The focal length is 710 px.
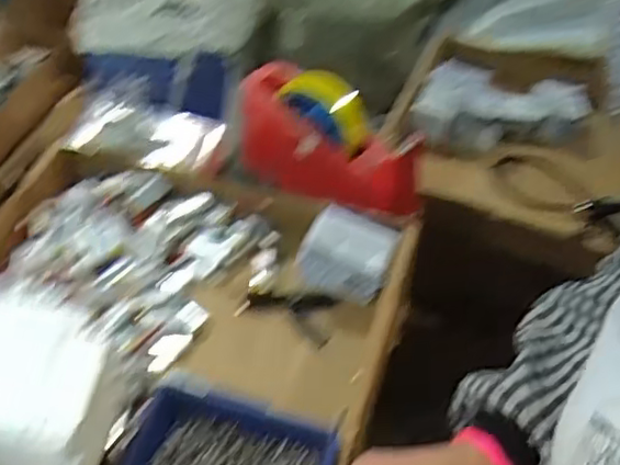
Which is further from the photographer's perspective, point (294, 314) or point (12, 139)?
point (12, 139)

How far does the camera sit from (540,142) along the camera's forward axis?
1.025m

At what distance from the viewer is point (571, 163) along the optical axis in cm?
98.6

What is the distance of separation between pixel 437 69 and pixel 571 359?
0.737 m

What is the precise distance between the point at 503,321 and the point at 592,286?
2.385ft

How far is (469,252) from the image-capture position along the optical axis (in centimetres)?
96.6

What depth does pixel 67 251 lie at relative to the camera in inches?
25.45

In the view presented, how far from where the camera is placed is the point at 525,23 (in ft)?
4.675

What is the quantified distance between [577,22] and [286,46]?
1.955 ft

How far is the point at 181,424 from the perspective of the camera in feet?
1.733

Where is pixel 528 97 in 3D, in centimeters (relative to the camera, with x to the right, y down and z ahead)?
(31.3, -19.4, 102.9)

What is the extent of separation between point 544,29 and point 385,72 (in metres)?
0.334

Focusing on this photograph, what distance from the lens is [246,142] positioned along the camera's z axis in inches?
27.91

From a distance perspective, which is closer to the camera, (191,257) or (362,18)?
(191,257)

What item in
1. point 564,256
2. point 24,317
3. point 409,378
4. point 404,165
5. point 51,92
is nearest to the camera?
point 24,317

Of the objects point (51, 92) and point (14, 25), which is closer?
point (51, 92)

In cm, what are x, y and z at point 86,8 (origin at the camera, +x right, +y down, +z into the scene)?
(-45.9, -46.0, 145.7)

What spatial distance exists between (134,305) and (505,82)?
69.2cm

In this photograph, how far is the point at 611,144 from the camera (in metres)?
0.975

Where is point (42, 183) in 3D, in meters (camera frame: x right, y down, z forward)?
(-0.269, -0.049, 0.714)

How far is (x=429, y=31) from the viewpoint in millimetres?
1564

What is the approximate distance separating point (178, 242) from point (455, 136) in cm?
48.4

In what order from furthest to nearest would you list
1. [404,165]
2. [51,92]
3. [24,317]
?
[51,92] → [404,165] → [24,317]
